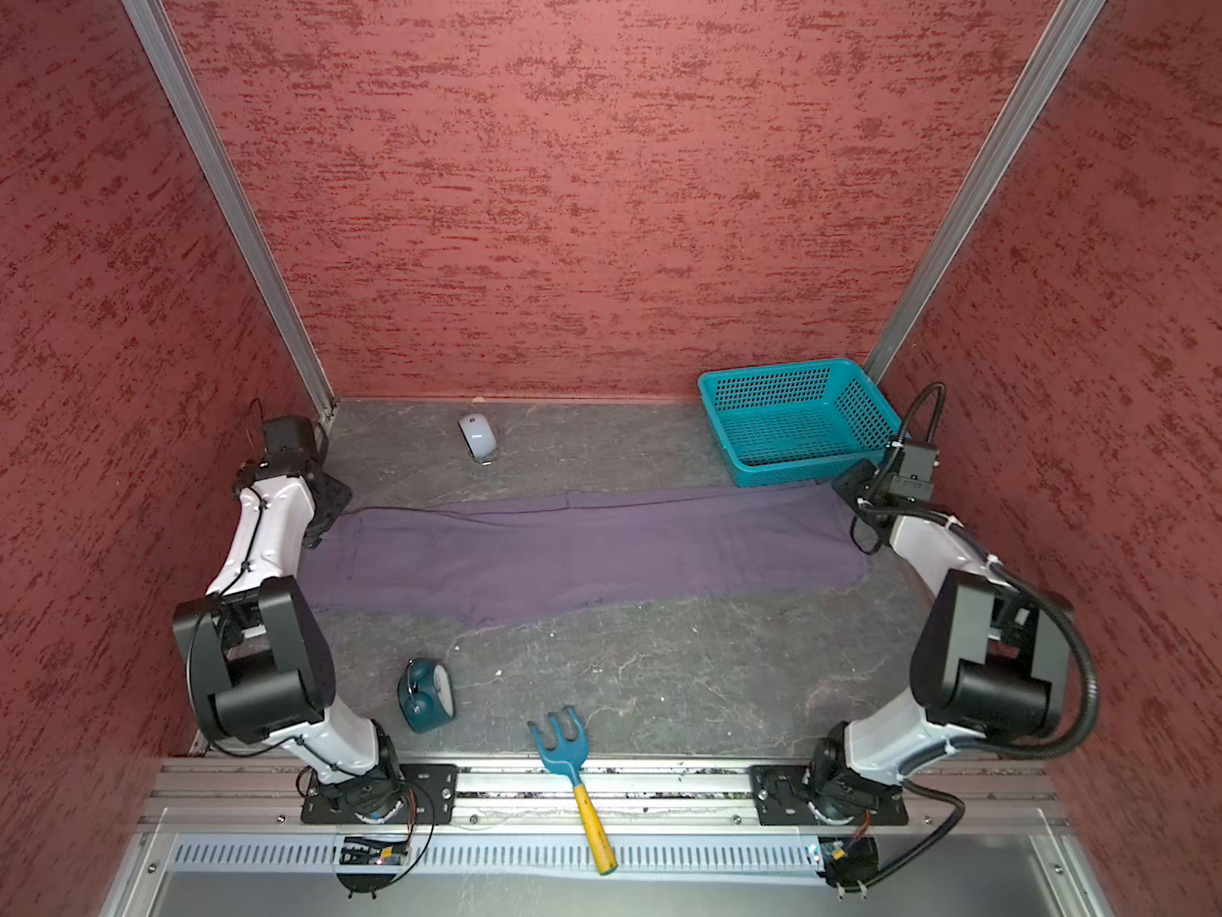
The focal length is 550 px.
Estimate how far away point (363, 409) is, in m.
1.23
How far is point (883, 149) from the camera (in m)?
0.86
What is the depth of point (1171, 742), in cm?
61.6
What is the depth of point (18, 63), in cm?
56.7
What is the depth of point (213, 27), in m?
0.74
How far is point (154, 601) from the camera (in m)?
0.75
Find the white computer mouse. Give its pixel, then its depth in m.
(475, 427), 1.080 m
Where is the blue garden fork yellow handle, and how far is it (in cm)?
(569, 757), 76.6 cm
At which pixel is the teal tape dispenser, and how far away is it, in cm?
(427, 699), 76.4 cm
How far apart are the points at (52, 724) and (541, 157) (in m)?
0.95
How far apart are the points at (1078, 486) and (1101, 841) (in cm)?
44.8
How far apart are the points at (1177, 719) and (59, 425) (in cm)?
127.7
